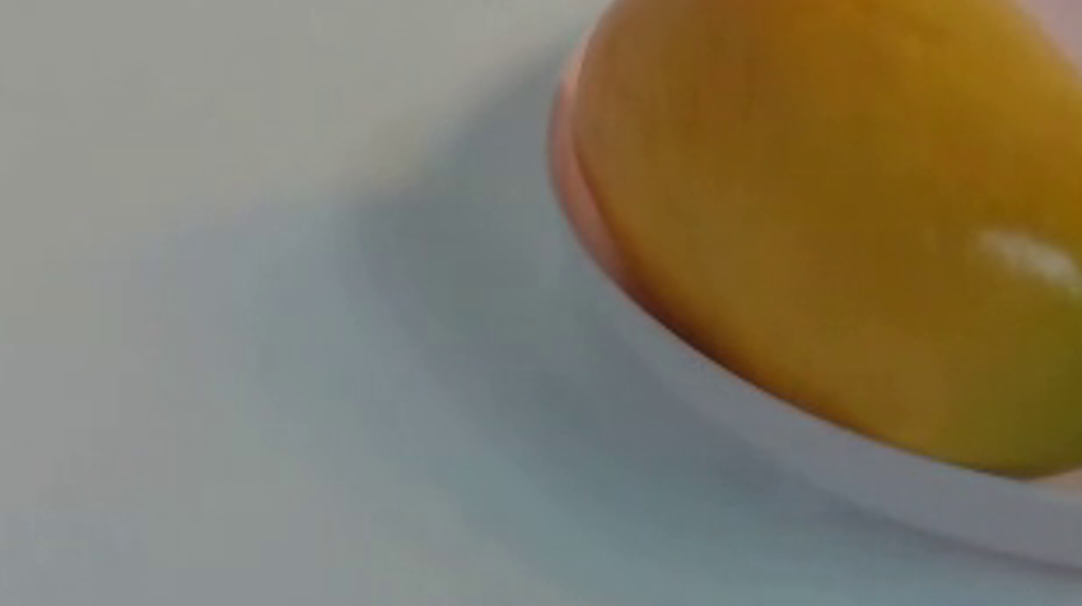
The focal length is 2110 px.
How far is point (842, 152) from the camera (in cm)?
28.8
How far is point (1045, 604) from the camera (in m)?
0.296
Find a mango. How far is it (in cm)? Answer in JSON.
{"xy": [863, 180], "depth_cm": 28.6}
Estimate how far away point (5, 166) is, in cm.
39.8
